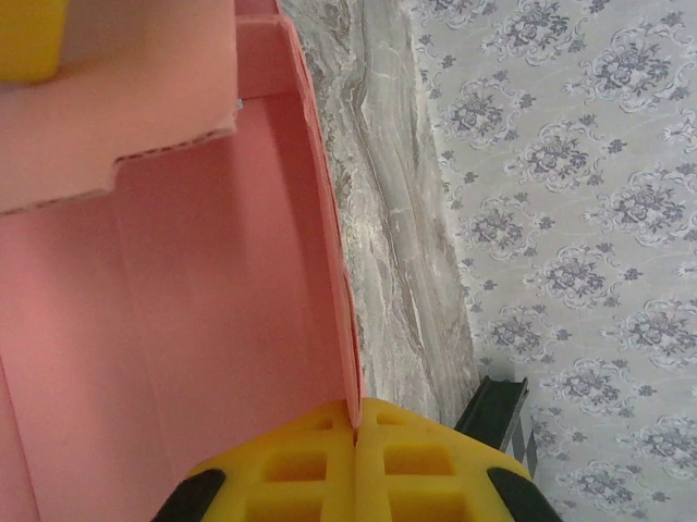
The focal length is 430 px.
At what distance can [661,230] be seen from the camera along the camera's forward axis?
362 millimetres

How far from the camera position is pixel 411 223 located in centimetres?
34.6

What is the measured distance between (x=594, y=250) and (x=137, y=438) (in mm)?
400

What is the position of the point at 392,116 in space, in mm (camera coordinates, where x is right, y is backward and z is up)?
(34, -337, 115)

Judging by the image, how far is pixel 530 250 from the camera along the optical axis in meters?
0.42

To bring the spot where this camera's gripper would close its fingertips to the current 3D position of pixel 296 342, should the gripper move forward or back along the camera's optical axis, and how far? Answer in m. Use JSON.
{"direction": "forward", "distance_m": 0.031}

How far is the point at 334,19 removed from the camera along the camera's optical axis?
282 mm

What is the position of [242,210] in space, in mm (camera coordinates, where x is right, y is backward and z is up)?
(-31, -123, 15)

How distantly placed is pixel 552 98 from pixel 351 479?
1.338ft

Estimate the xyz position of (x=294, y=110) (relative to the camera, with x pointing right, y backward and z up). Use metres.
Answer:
(-0.015, -0.115, 0.041)

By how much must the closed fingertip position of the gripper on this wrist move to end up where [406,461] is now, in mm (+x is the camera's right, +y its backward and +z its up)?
(9, 21, 1)

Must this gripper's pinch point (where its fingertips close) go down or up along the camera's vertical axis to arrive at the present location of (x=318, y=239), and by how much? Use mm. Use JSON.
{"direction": "up", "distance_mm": 42}

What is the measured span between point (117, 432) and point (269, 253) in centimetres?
7.0

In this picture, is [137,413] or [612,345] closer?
[137,413]

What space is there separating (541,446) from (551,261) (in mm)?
212

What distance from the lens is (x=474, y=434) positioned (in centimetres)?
36.4

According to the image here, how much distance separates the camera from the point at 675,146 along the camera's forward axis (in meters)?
0.34

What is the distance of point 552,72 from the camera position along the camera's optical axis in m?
0.37

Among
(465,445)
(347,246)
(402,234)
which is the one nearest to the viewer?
(465,445)

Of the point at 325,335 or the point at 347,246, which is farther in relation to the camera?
the point at 347,246

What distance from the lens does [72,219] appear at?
0.12 metres

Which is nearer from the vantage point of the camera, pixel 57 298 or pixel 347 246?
pixel 57 298

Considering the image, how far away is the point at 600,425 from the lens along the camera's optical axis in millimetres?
429

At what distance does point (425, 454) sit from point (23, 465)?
0.382 ft

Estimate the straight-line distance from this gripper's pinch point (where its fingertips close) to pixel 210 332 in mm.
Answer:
55

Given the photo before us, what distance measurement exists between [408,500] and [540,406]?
0.46 metres

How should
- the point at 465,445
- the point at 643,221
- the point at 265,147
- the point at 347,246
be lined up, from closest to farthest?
the point at 465,445, the point at 265,147, the point at 347,246, the point at 643,221
